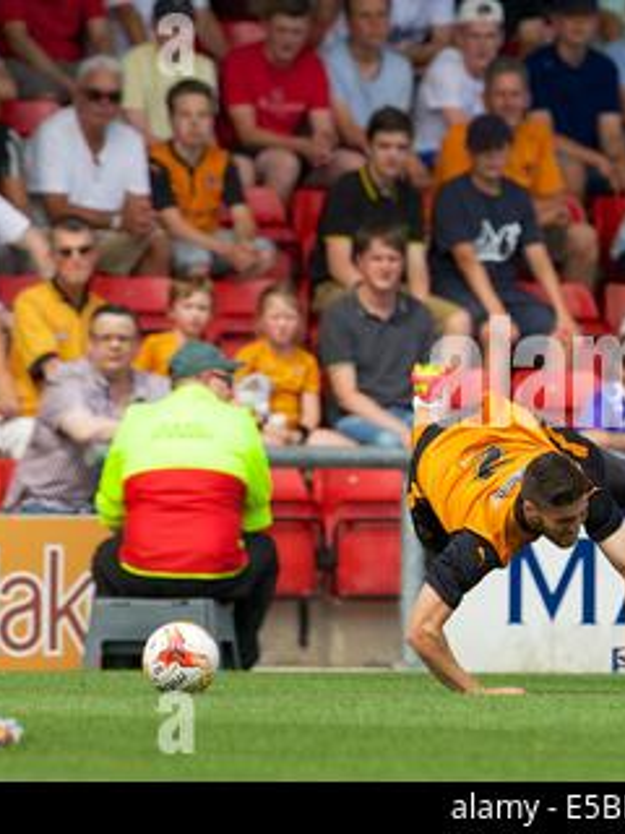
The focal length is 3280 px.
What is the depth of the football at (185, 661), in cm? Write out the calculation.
Opposite edges: (142, 656), (220, 656)
Actual size ≈ 30.0 cm
Size in the image = 220 - 142 = 78 px
Depth = focal length * actual size / size in the image = 3280 * 30.0 / 78 = 1261.5 cm
